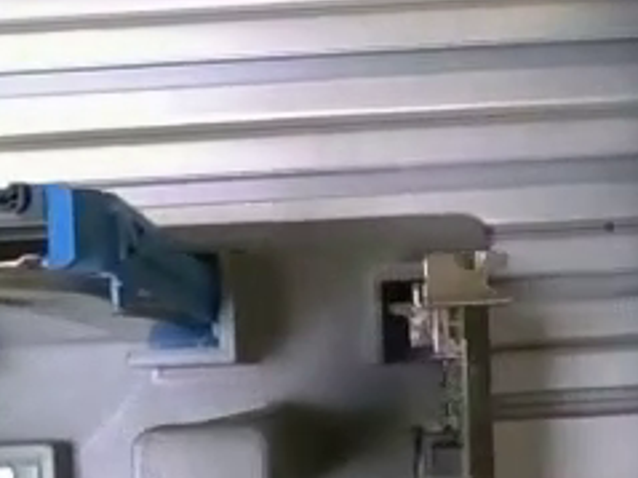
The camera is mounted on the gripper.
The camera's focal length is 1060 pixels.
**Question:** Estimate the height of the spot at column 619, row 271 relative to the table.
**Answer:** It's 0.0 cm up.

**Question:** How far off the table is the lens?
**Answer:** It's 35.9 cm up.

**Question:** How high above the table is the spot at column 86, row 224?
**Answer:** Its height is 16.2 cm.

